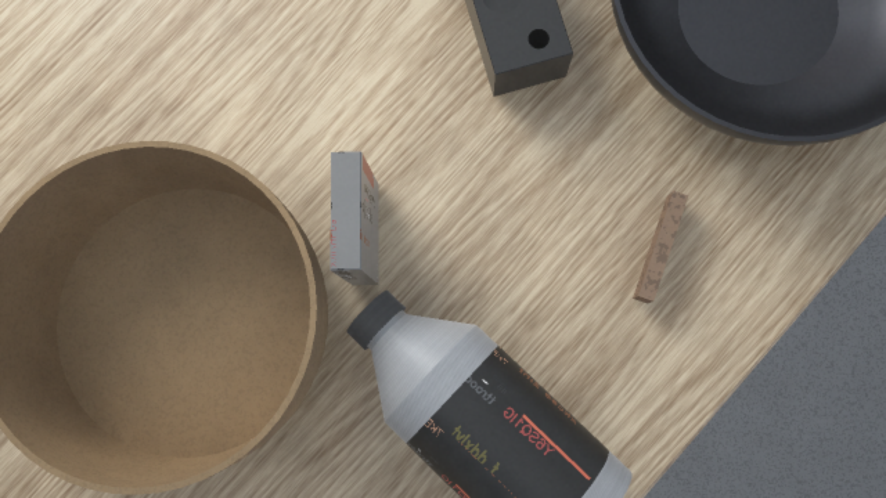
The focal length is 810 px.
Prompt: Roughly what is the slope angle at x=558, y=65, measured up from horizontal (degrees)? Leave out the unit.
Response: 90

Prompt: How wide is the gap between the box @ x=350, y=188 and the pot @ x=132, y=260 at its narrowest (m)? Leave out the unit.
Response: 0.008

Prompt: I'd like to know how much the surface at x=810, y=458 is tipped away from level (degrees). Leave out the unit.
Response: 0

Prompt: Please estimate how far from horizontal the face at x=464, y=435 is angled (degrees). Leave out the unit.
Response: 15

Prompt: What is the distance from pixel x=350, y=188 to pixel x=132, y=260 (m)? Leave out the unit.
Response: 0.150

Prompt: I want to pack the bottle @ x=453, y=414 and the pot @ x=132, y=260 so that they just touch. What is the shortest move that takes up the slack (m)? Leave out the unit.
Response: 0.010

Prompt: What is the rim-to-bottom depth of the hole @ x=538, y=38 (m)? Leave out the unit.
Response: 0.018

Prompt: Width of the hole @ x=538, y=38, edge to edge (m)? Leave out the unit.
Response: 0.011

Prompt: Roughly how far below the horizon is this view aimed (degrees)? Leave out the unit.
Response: 81

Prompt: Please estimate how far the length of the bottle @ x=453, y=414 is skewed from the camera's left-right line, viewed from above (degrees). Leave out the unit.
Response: 44

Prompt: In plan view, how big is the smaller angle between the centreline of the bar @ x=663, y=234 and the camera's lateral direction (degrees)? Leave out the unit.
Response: 70

